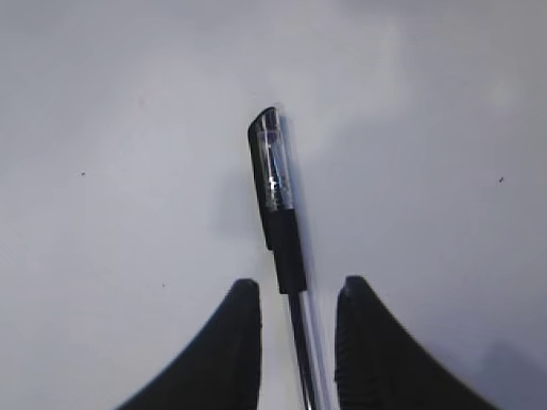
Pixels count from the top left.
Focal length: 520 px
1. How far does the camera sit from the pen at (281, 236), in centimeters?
19 cm
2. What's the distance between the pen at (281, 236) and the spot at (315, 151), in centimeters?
4 cm
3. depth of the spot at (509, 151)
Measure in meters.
0.19 m
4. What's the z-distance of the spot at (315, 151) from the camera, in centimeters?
20 cm
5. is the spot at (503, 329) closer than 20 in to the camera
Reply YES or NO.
YES
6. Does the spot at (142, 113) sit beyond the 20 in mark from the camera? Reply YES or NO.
NO
